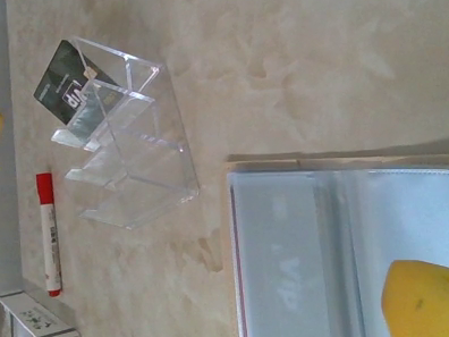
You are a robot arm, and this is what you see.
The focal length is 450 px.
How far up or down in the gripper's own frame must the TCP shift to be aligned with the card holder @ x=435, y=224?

Down by 2.7 cm.

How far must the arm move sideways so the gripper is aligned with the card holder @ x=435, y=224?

Right by 9.3 cm.

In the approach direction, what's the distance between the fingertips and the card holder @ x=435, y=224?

5.1 cm.

